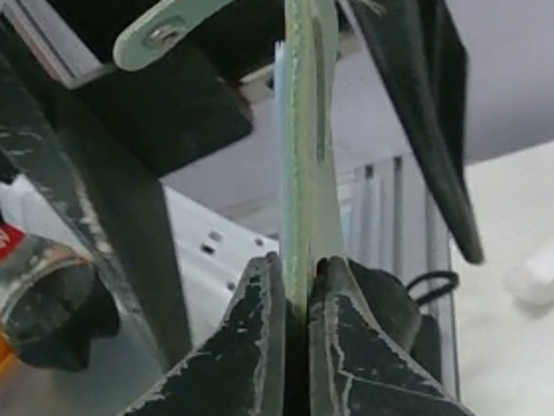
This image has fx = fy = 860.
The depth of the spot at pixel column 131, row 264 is 23 cm.
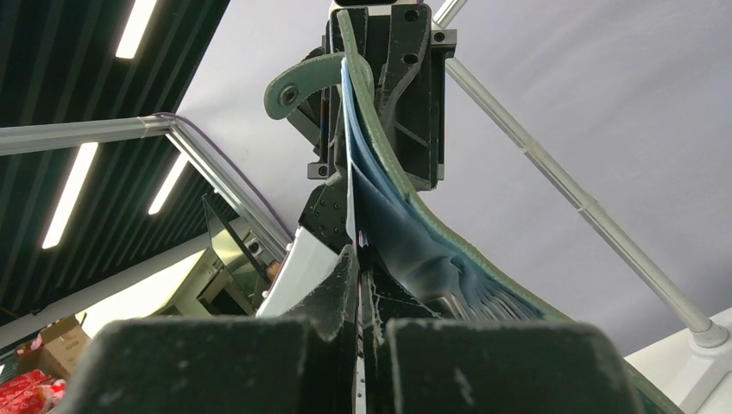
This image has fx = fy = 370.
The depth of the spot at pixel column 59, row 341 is 309 cm.
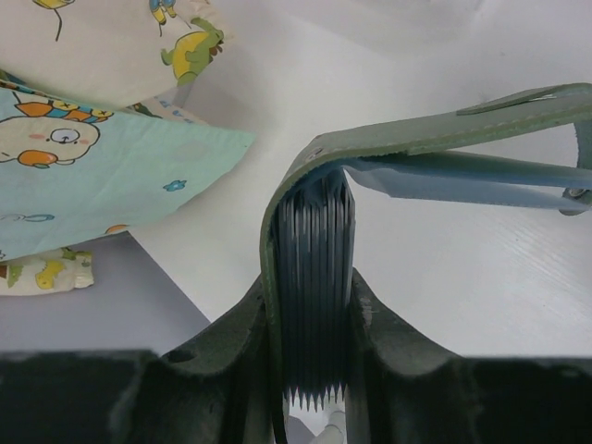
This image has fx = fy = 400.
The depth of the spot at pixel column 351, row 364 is 6 cm.
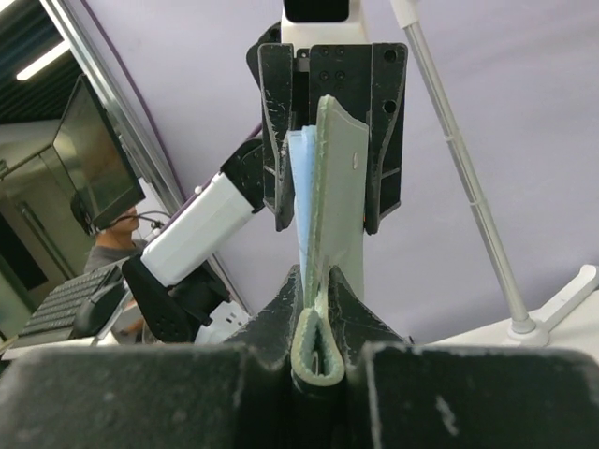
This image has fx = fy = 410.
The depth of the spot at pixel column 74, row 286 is 81 cm.
